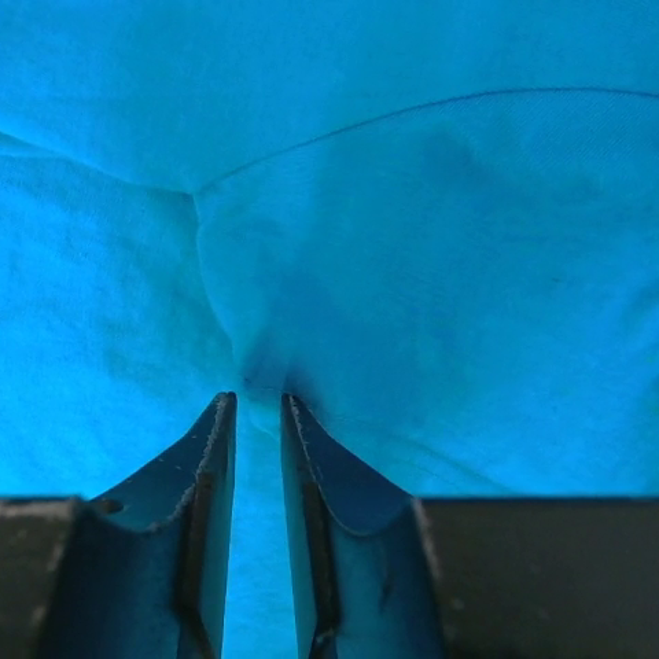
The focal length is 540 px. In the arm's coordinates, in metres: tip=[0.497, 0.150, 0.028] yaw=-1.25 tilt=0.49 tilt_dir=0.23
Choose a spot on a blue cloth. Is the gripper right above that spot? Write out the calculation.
Blue cloth: at (102, 213)
Going straight down, the gripper lands at: (254, 386)
Error right in the picture: about -0.039 m
Error up in the picture: about 0.052 m
Picture right, in the arm's axes = (cos(yaw), sin(yaw)) = (cos(-1.25), sin(-1.25)) = (0.315, -0.949)
Picture up, in the arm's axes = (-sin(yaw), cos(yaw)) = (0.949, 0.315)
Move = error right * picture right + error up * picture up = -0.039 * (0.315, -0.949) + 0.052 * (0.949, 0.315) = (0.037, 0.053) m
Goal = tip + move = (0.497, 0.150) + (0.037, 0.053) = (0.534, 0.203) m
Distance to move = sqrt(0.037^2 + 0.053^2) = 0.065 m
Lined up (within 0.02 m)? 0.065 >= 0.02, so no
